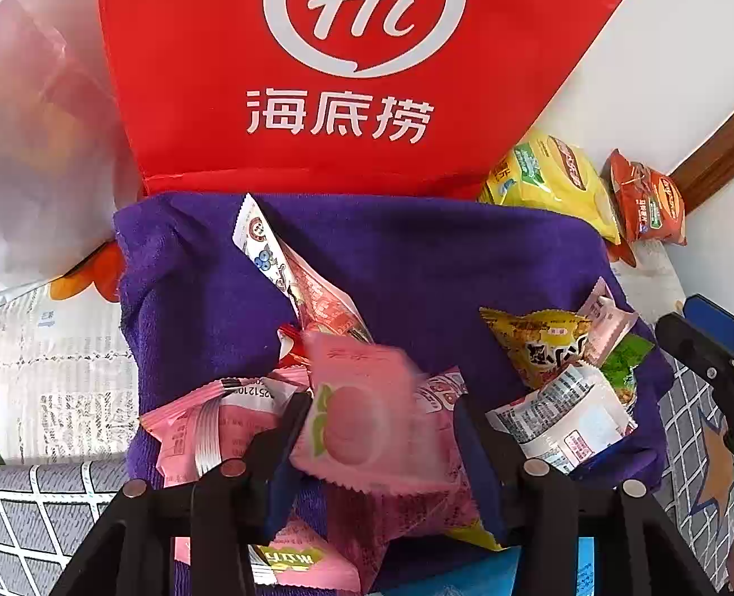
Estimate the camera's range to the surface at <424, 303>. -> roughly 21.7cm
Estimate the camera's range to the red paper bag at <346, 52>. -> roughly 12.6cm
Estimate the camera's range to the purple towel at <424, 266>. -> roughly 22.8cm
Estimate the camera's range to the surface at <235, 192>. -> roughly 18.7cm
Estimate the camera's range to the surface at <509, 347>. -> roughly 20.3cm
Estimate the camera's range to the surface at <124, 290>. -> roughly 14.2cm
